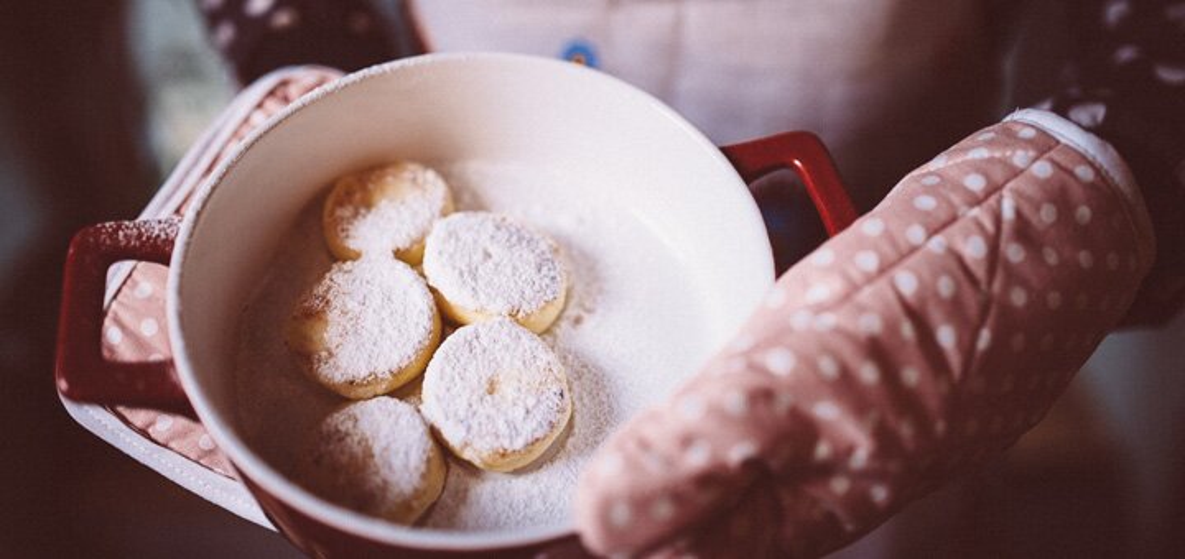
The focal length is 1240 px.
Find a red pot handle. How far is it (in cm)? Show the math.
Position in the image: (89, 318)
Edge pixels: (109, 222), (111, 405)
Span in the image = sqrt((111 - 109)^2 + (405 - 222)^2) = 183 px
Physical span: about 7.0 cm
Distance = focal length * physical span / span in the image = 1240 * 7.0 / 183 = 47.4 cm
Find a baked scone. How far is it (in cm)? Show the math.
Position in the image: (366, 326)
Edge pixels: (300, 355), (432, 296)
Span in the image = sqrt((432 - 300)^2 + (355 - 296)^2) = 145 px
Physical span: about 6.1 cm
Distance = focal length * physical span / span in the image = 1240 * 6.1 / 145 = 52.2 cm
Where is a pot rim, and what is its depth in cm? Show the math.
Position in the image: (226, 428)
Edge pixels: (275, 497), (532, 58)
Span in the image = sqrt((532 - 275)^2 + (497 - 58)^2) = 509 px
Physical span: about 17.7 cm
Distance = focal length * physical span / span in the image = 1240 * 17.7 / 509 = 43.1 cm
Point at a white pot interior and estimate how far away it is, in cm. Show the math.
Position in the image: (445, 133)
Edge pixels: (173, 272), (731, 168)
Span in the image = sqrt((731 - 173)^2 + (272 - 168)^2) = 568 px
Physical span: about 25.5 cm
Distance = focal length * physical span / span in the image = 1240 * 25.5 / 568 = 55.7 cm
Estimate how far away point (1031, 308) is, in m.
0.48
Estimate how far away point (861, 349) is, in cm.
44.9
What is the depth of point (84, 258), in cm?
48.8
